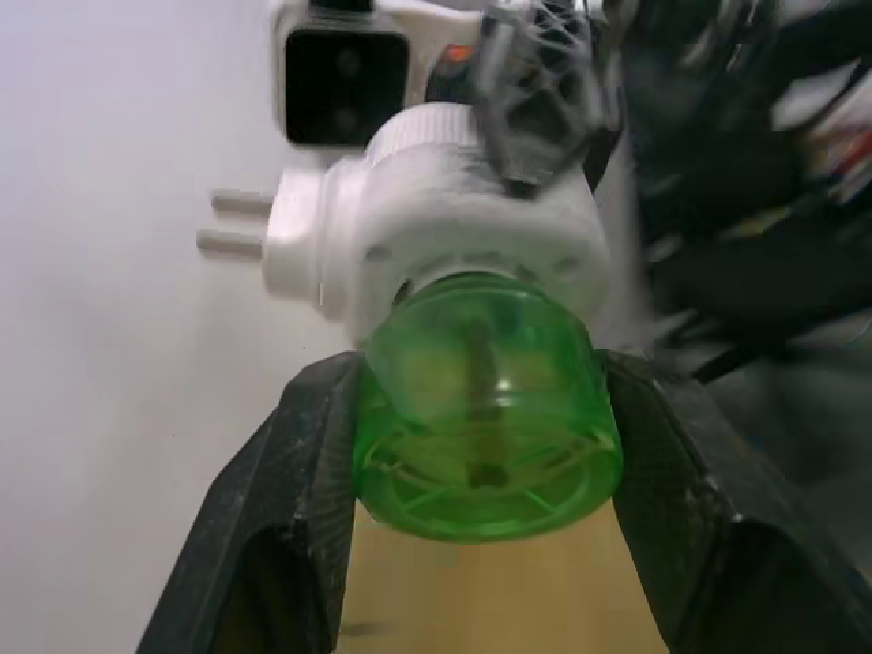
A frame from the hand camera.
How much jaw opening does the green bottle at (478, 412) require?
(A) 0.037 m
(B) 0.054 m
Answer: A
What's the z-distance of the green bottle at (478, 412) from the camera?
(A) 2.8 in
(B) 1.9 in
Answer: A
